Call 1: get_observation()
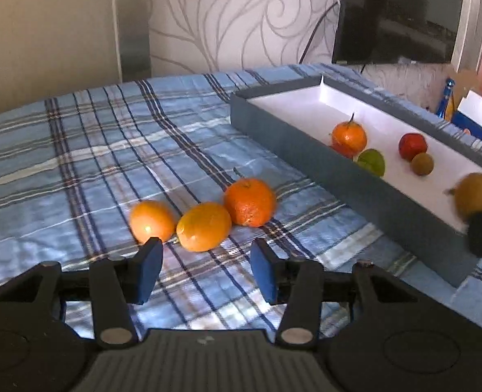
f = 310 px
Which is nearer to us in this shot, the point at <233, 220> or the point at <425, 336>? the point at <425, 336>
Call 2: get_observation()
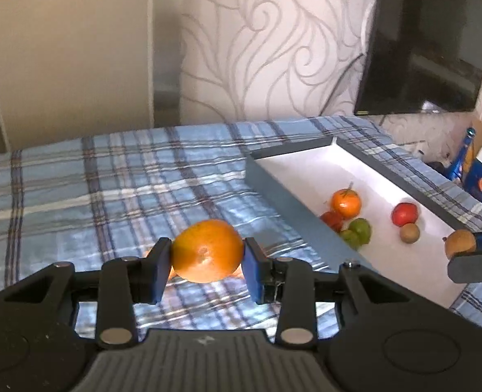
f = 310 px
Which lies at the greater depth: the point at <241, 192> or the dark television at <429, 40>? the dark television at <429, 40>
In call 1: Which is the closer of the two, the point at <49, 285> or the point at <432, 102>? the point at <49, 285>
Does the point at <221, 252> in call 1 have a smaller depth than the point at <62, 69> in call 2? yes
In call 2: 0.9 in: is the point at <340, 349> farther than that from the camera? yes
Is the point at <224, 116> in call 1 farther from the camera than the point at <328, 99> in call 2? no
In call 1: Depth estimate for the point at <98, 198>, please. 9.4 in
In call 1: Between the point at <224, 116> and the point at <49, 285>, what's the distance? 12.8 in
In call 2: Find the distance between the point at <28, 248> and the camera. 10.3 in
